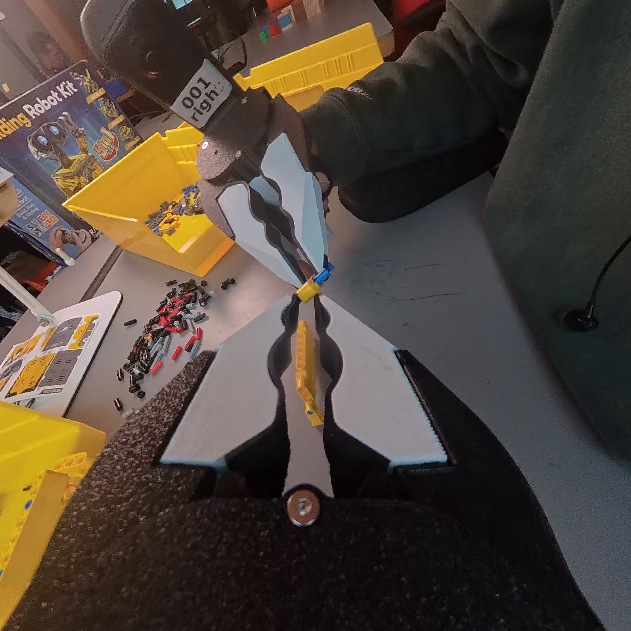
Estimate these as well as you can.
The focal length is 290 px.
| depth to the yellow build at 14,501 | 0.255m |
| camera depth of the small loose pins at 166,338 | 0.326m |
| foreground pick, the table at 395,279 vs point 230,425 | Point 230,425 |
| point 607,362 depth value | 0.152m |
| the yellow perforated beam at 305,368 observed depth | 0.207m |
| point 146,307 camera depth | 0.388m |
